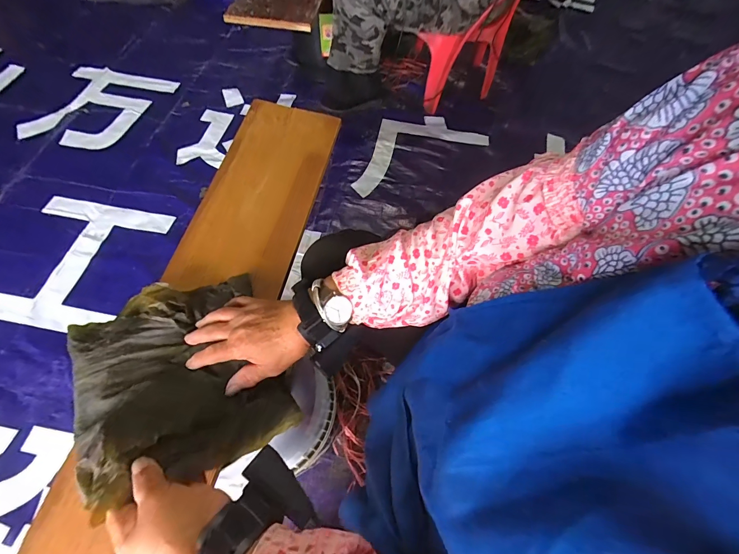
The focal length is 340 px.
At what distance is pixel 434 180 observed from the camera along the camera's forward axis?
1.175 meters

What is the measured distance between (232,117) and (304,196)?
3.091ft

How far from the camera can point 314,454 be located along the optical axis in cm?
67.9

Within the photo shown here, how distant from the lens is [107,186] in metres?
1.091

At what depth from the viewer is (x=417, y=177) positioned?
1169 mm

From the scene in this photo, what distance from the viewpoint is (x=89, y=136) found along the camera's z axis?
116.4cm

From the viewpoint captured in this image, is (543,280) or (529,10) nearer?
(543,280)

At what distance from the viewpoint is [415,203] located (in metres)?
1.119

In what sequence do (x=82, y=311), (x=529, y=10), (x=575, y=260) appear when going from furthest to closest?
(x=529, y=10)
(x=82, y=311)
(x=575, y=260)

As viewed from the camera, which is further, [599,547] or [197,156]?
[197,156]

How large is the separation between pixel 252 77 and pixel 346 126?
0.487 m

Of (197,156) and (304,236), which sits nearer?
(304,236)

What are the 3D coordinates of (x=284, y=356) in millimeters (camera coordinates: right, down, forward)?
(-91, 85, 365)

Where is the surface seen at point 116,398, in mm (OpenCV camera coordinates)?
(-271, 130, 365)

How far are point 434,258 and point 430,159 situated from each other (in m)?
0.980

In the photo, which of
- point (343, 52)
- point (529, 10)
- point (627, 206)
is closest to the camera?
point (627, 206)

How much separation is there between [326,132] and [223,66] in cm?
110.7

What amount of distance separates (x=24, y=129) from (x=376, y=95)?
1.255 meters

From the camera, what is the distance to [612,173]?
20.8 centimetres

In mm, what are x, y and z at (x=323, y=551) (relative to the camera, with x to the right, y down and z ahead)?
(-34, 203, 252)

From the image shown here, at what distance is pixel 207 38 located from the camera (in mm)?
1428

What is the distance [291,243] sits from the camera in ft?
1.741

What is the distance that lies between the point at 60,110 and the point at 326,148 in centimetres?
131.8
